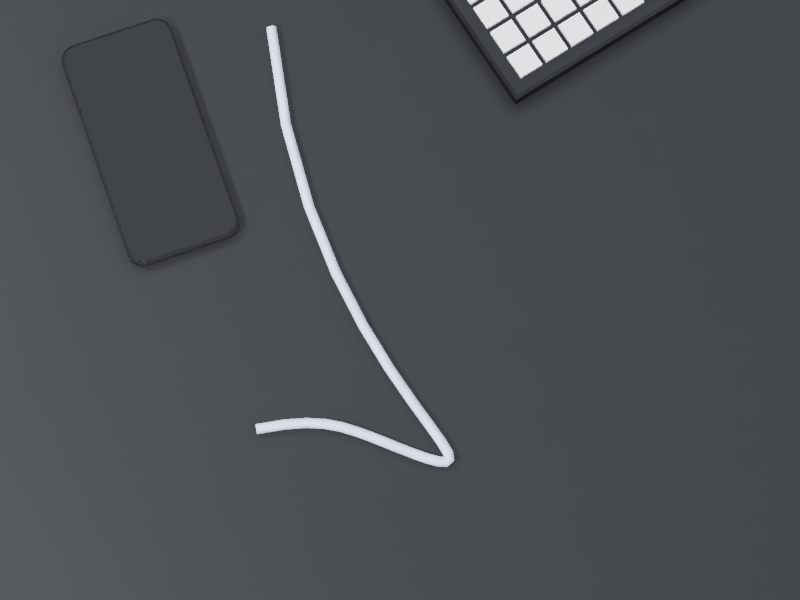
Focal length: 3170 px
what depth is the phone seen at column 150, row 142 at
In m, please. That's 1.96m.
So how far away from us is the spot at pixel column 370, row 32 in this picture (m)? The spot at pixel column 370, row 32 sits about 1.98m away.
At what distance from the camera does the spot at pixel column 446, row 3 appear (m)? Roughly 1.99m from the viewpoint.
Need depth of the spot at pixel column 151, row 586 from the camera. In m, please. About 1.90m.
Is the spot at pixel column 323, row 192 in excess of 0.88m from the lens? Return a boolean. True
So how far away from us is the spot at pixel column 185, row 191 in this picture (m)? The spot at pixel column 185, row 191 sits about 1.95m away.
